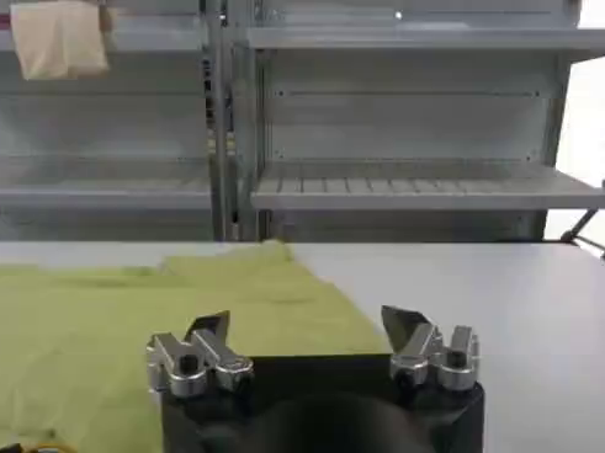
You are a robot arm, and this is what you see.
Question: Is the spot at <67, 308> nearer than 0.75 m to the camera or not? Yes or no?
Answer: yes

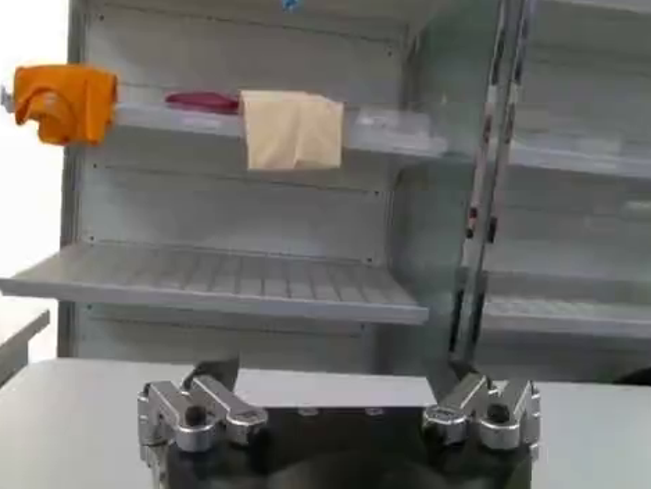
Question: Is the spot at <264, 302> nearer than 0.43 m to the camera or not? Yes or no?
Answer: no

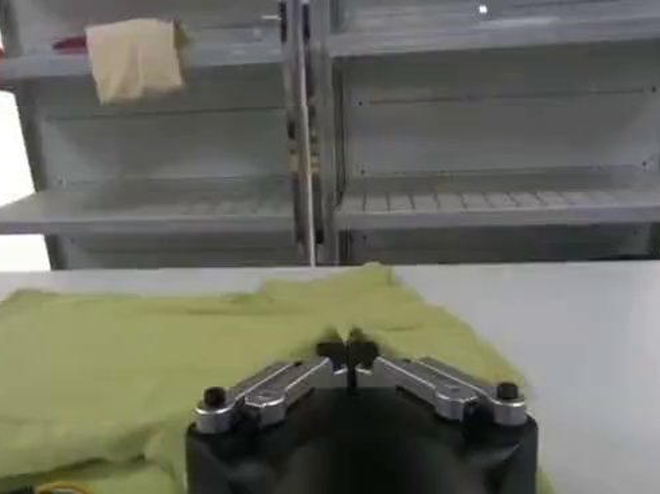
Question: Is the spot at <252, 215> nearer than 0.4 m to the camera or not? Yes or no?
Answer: no

